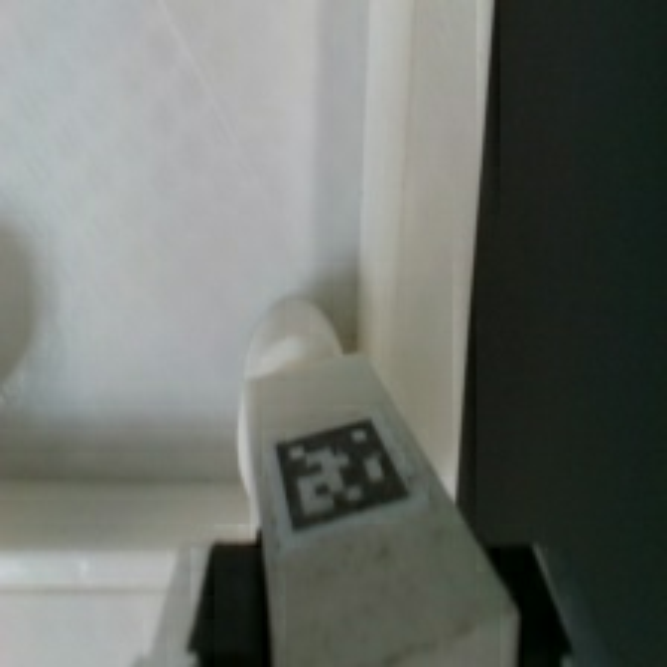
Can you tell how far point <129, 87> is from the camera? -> 13 centimeters
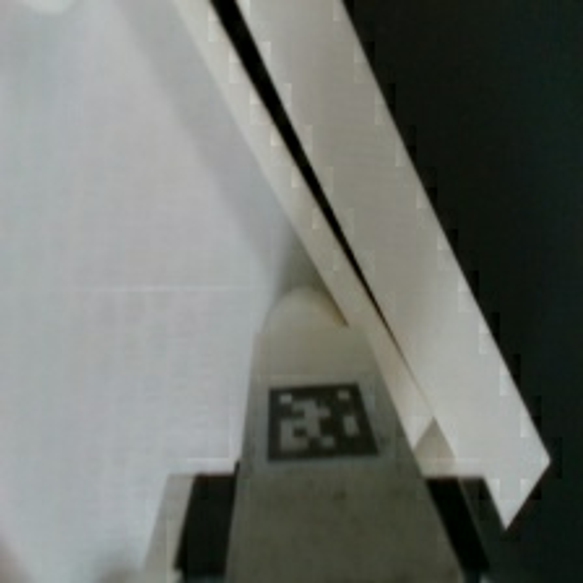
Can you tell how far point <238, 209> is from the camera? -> 13 centimeters
